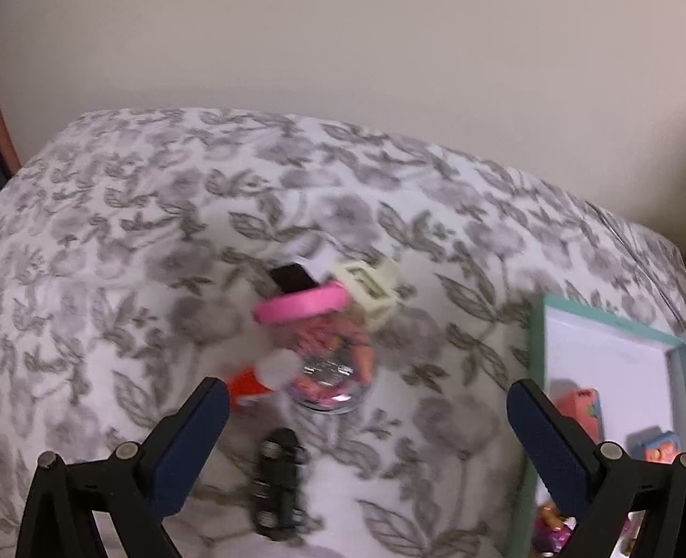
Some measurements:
Input: What's the depth to point (232, 159)?
A. 0.248m
B. 0.371m
C. 0.111m
D. 0.166m
Output: B
Input: in the picture how much farther away point (565, 87) is than point (311, 520)
A. 0.060m
B. 0.042m
C. 0.127m
D. 0.088m
Output: C
Input: Which is nearer in depth, point (365, 101) or point (370, 427)?
A. point (365, 101)
B. point (370, 427)
Output: B
Input: If I'm looking through this camera, how far away is point (311, 34)?
A. 0.351m
B. 0.218m
C. 0.566m
Output: A
Input: Let me check the distance from point (248, 29) to point (232, 159).
A. 0.423m
B. 0.213m
C. 0.107m
Output: B
Input: Report the depth value at point (248, 29).
A. 0.100m
B. 0.190m
C. 0.361m
Output: C
Input: Estimate the true distance between point (311, 34) and point (311, 520).
A. 0.516m
B. 2.403m
C. 1.113m
D. 0.239m
Output: A
